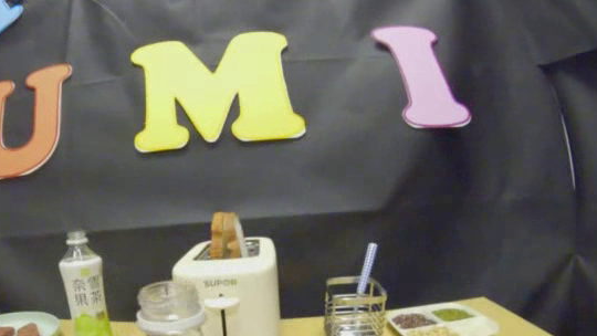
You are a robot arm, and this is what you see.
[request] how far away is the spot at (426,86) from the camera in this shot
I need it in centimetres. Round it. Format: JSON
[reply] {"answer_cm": 73}
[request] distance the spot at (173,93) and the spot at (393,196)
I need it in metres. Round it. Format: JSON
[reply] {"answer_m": 0.48}
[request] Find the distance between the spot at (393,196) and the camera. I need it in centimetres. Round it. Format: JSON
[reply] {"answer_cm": 68}
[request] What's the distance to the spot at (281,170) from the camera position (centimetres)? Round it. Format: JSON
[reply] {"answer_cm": 67}
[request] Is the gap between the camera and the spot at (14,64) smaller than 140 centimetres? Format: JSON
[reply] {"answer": true}
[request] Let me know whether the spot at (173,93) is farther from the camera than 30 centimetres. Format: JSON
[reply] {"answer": true}
